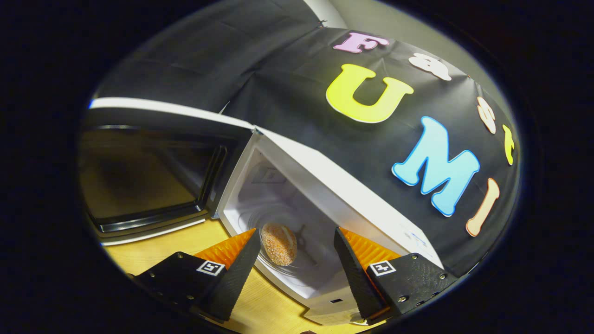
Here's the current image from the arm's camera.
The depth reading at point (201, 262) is 6.2 centimeters.
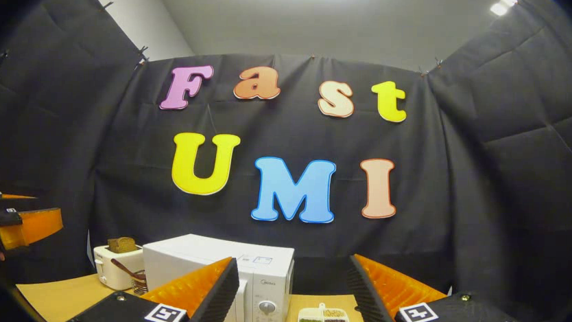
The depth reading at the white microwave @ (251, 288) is 41.8 centimeters.
